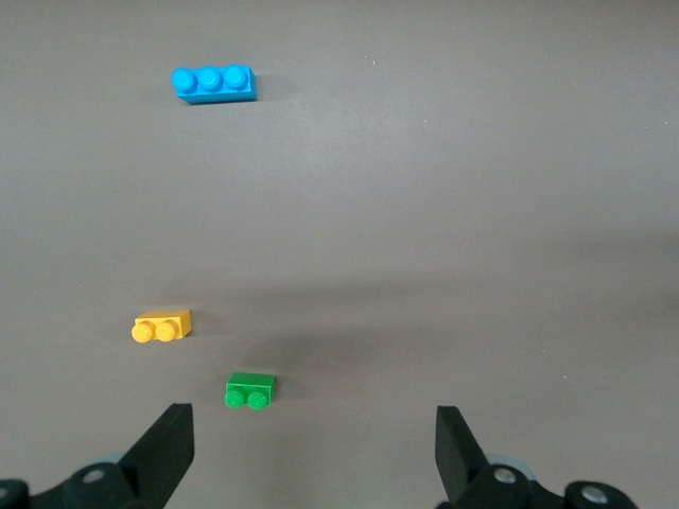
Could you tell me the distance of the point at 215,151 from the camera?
1.837ft

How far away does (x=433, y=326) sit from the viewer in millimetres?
604

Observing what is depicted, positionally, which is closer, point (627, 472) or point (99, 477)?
point (99, 477)

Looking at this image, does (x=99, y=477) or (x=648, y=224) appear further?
(x=648, y=224)

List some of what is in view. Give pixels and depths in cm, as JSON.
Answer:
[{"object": "green brick", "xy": [250, 390], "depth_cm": 57.1}, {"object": "yellow block", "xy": [162, 326], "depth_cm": 54.7}, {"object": "blue three-stud brick", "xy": [215, 83], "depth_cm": 50.3}]

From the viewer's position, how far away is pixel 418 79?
548 millimetres

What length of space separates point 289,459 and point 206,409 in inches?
5.88

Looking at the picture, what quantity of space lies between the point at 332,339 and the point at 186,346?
0.216 meters

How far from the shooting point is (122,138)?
0.555m

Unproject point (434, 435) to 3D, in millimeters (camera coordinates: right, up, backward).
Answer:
(141, -272, -631)

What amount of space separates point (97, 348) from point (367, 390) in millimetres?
406

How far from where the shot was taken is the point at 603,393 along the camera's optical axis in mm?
625

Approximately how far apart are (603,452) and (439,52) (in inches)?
25.59

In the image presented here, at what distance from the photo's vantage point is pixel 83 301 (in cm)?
59.0

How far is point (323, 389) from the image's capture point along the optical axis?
2.025ft

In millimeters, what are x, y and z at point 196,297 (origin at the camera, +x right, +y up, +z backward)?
(-211, -55, -592)

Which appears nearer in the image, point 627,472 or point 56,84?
point 56,84

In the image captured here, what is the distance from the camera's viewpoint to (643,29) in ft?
1.776
